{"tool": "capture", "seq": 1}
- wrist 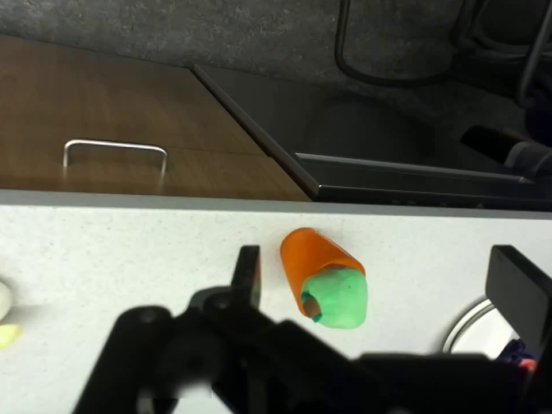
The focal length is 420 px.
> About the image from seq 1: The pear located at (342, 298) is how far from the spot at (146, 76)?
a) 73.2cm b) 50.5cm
a
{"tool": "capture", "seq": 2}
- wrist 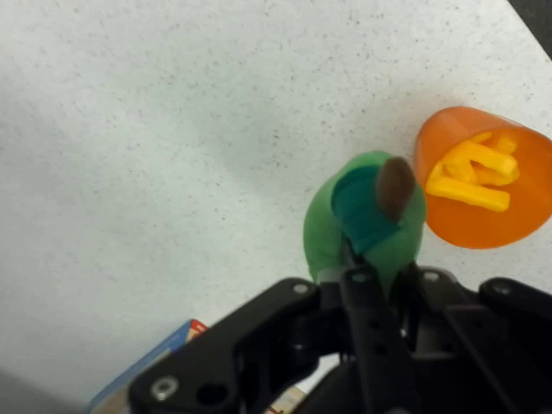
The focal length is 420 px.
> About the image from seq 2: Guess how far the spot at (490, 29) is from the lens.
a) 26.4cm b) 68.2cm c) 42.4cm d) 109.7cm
a
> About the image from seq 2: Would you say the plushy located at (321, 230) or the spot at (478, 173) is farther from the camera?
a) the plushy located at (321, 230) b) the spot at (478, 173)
b
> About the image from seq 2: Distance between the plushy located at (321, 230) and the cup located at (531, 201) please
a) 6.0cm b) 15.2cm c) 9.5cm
b
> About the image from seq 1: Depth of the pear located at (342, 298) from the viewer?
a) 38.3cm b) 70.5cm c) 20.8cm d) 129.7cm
a
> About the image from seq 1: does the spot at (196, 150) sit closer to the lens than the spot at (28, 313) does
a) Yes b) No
b
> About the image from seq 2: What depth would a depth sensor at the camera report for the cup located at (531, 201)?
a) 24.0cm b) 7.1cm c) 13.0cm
a
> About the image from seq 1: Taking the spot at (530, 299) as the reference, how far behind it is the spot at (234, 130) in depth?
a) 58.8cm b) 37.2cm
a
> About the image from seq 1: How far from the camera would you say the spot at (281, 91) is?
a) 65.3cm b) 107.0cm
b
